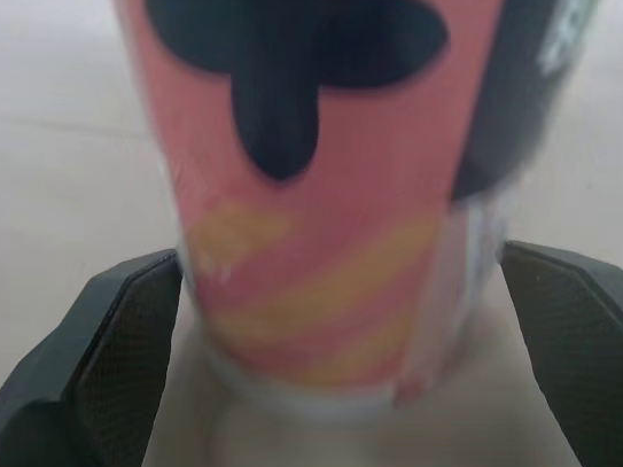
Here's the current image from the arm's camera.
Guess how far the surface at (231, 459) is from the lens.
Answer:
88 mm
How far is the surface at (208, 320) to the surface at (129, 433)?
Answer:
27 mm
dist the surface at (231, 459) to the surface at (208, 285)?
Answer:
36 mm
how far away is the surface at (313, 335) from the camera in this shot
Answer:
82 mm
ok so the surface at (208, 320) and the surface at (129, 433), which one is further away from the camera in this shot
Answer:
the surface at (208, 320)
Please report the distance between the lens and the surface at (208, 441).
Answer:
90 mm
